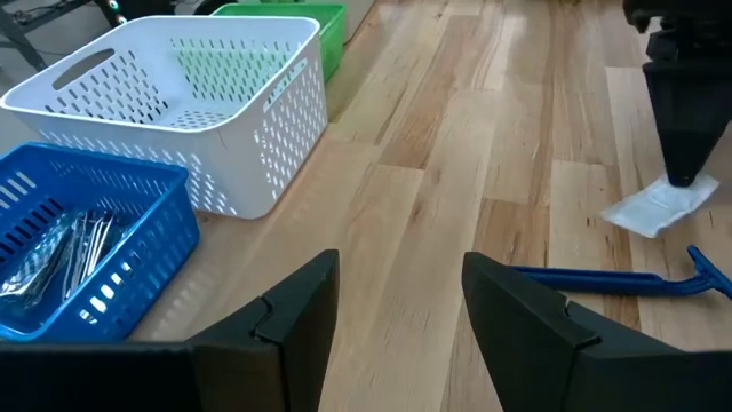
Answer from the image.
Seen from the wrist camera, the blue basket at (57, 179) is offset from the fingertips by 24.6 centimetres left.
